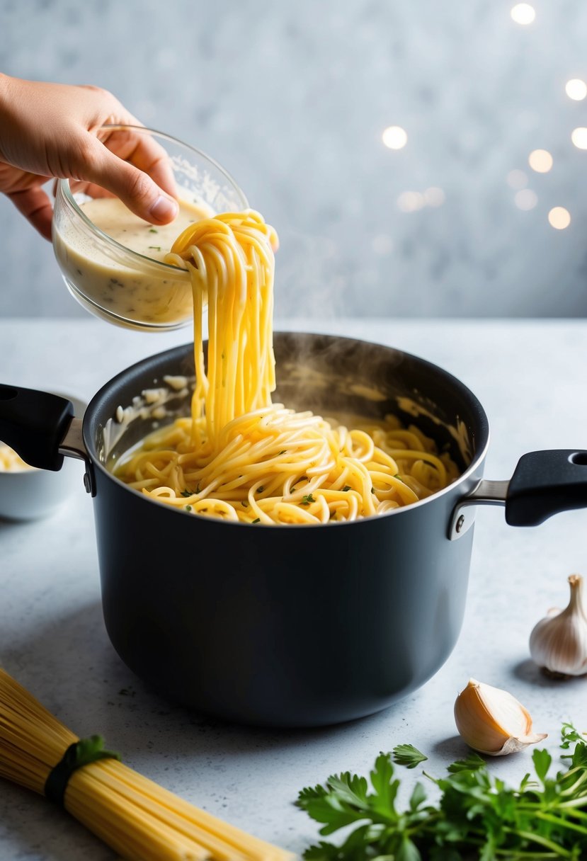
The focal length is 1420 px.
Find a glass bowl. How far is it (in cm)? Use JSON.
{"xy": [124, 267], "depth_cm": 67.7}
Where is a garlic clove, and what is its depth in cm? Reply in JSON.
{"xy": [493, 720], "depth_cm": 63.2}
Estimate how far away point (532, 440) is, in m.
0.90
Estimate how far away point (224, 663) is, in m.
0.62
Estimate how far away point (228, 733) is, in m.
0.66
